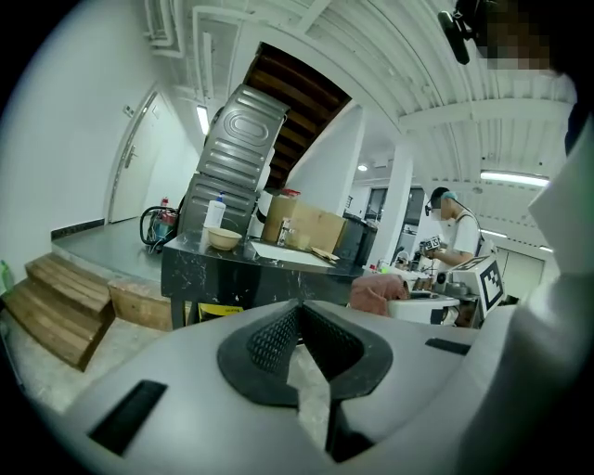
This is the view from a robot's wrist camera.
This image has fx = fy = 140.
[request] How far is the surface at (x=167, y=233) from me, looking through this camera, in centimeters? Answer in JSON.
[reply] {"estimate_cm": 119.2}
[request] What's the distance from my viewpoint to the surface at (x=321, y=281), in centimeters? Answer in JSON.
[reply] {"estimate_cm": 52.4}
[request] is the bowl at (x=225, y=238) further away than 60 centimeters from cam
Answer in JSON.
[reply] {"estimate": false}
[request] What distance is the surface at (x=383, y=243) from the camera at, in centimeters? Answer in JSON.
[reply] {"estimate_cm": 172.5}
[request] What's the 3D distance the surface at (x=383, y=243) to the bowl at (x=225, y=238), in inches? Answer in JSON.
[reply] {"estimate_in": 75.9}
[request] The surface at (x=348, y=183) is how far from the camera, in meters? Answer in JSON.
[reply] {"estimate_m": 1.428}
